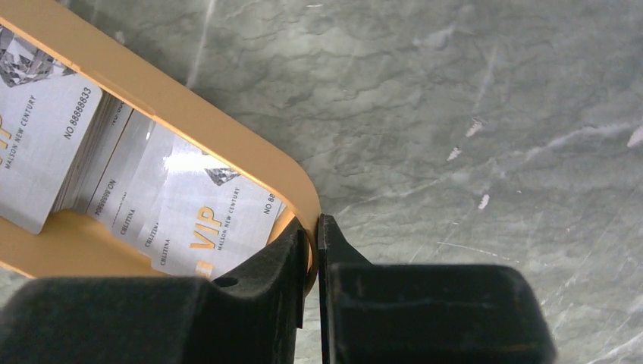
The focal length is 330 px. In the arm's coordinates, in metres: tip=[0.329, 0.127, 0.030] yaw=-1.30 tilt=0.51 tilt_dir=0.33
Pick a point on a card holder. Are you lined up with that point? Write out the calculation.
Card holder: at (74, 249)
Where the gripper would land: (317, 201)
Gap right in the image ~ -0.117 m
Gap up in the image ~ -0.016 m
Image right, in the arm's axes = (cos(yaw), sin(yaw)) = (cos(-1.30), sin(-1.30)) = (0.267, -0.964)
Image up, in the arm's axes = (-sin(yaw), cos(yaw)) = (0.964, 0.267)
Move = gap right * image right + gap up * image up = -0.117 * (0.267, -0.964) + (-0.016) * (0.964, 0.267) = (-0.047, 0.109) m
Target = tip + move = (0.329, 0.127) + (-0.047, 0.109) = (0.282, 0.236) m
Length of the move = sqrt((-0.047)**2 + 0.109**2) = 0.119 m
Lined up (within 0.02 m)? 0.119 >= 0.02, so no
